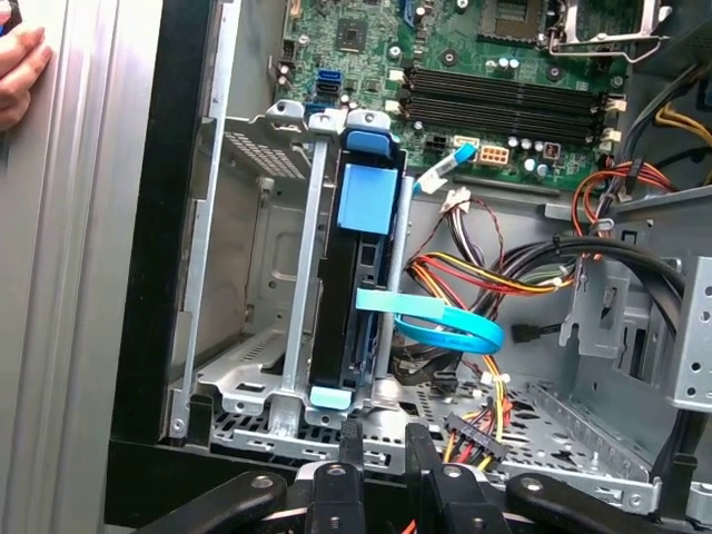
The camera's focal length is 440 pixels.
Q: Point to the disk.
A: column 347, row 302
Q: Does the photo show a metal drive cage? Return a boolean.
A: true
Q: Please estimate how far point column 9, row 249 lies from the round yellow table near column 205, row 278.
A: The camera can't see the round yellow table from here.
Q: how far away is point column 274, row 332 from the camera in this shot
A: 32 centimeters
